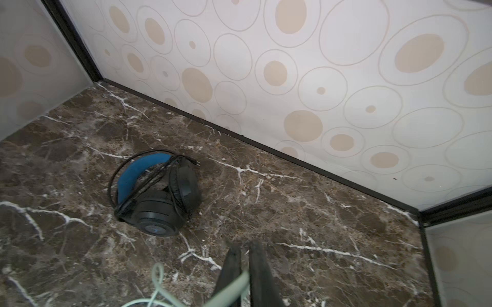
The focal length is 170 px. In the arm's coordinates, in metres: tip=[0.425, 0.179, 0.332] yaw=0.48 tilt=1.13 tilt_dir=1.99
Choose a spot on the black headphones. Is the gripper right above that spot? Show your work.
Black headphones: pixel (157, 202)
Going straight down, the gripper lands at: (225, 281)
Error right in the picture ≈ -0.135 m
Error up in the picture ≈ 0.110 m
Picture right, in the arm's axes = (cos(yaw), sin(yaw)) = (cos(0.48), sin(0.48)) = (0.887, 0.462)
Picture up, in the arm's axes = (-sin(yaw), cos(yaw)) = (-0.462, 0.887)
Move = error right · picture right + error up · picture up = -0.135 · (0.887, 0.462) + 0.110 · (-0.462, 0.887) = (-0.171, 0.035) m
New position = tip + move = (0.425, 0.179) + (-0.171, 0.035) = (0.254, 0.214) m
Distance to move = √((-0.171)² + 0.035²) = 0.175 m
Lined up (within 0.02 m)? 0.175 ≥ 0.02, so no
